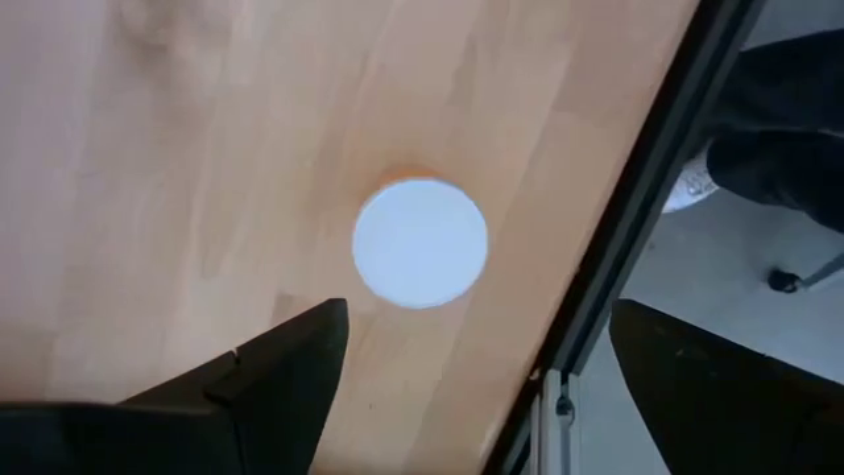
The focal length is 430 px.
To line the tool tip up with the white cap, do you move up or down in the image? Answer: Up
Compute the distance along the gripper's forward axis from the finger tips to the white cap. Answer: 0.037 meters
In this wrist-cam shot, is the white cap on the left or the right side of the fingers? Answer: Left
